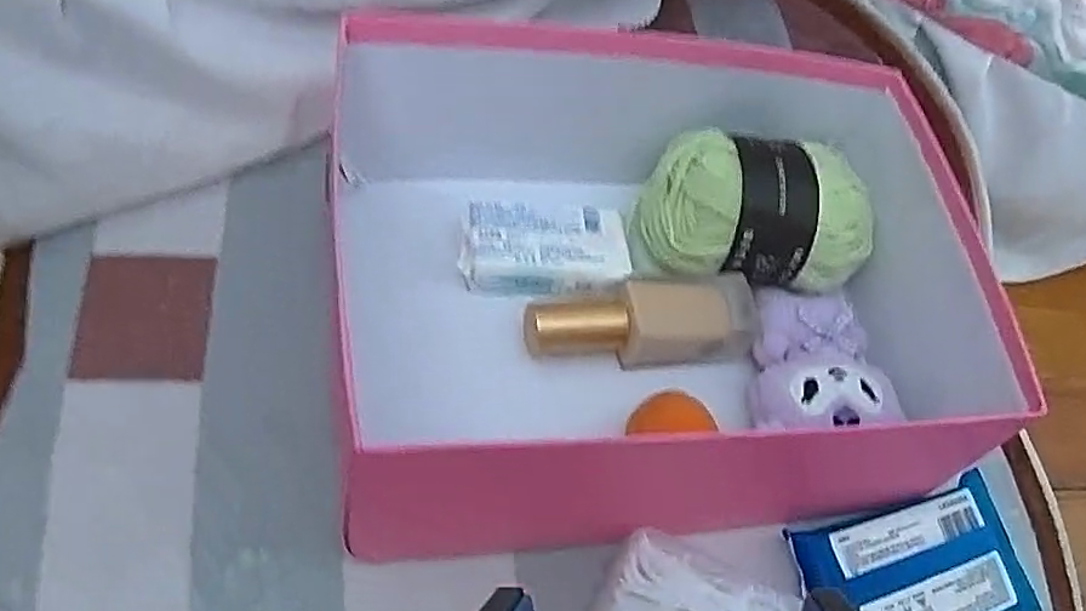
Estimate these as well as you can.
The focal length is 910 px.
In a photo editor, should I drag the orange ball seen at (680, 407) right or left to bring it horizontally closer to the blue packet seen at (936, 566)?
right
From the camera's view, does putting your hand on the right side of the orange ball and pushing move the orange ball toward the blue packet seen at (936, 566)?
no
